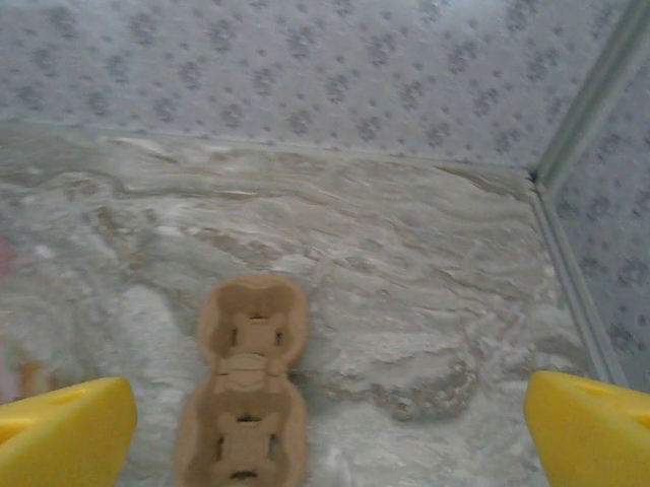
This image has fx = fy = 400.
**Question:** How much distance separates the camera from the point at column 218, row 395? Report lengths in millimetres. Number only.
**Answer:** 352

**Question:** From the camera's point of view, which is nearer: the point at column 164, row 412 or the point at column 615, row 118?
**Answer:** point at column 164, row 412

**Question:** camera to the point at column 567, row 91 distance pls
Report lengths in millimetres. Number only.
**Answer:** 594

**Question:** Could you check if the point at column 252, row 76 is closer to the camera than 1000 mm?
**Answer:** Yes.

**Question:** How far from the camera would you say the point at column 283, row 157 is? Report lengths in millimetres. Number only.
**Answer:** 655

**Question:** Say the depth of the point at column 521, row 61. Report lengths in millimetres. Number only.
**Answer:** 565

